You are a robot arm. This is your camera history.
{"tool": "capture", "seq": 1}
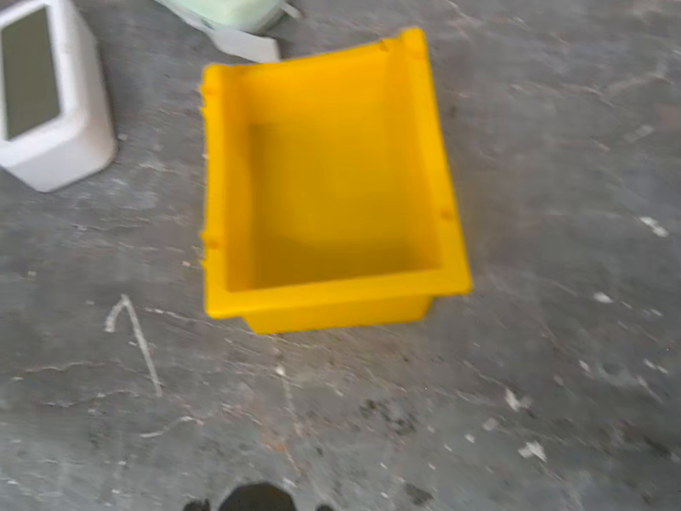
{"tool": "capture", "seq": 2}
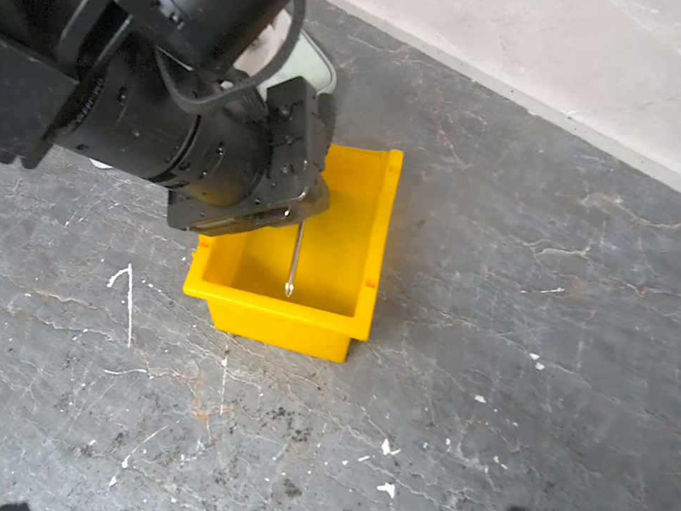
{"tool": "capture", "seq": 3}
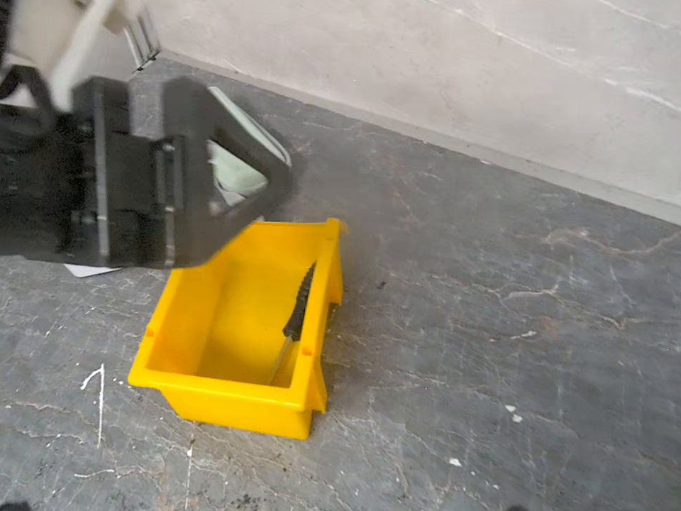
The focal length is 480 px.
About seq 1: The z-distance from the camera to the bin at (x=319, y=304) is 9 inches.
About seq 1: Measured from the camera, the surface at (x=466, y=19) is 14 inches away.
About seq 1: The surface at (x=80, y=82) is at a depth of 12 inches.
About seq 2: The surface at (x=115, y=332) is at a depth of 14 inches.
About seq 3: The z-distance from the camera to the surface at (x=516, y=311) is 16 inches.
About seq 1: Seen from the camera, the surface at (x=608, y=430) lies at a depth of 11 inches.
